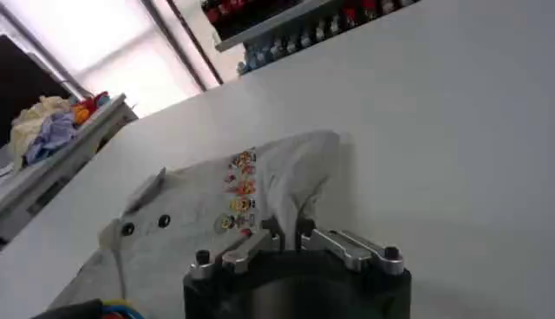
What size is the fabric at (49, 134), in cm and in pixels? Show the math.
Real span ≈ 20.7 cm
Edges: (27, 151), (74, 117)
Span in pixels = √((74 − 27)² + (151 − 117)²) = 58 px
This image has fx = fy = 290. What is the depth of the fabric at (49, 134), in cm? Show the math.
Distance from the camera = focal length × real span / span in pixels = 290 × 20.7 / 58 = 103.5 cm
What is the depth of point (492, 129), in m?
0.22
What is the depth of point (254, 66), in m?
1.41
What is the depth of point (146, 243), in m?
0.30
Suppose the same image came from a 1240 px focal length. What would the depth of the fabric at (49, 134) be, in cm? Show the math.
Distance from the camera = focal length × real span / span in pixels = 1240 × 20.7 / 58 = 442.6 cm
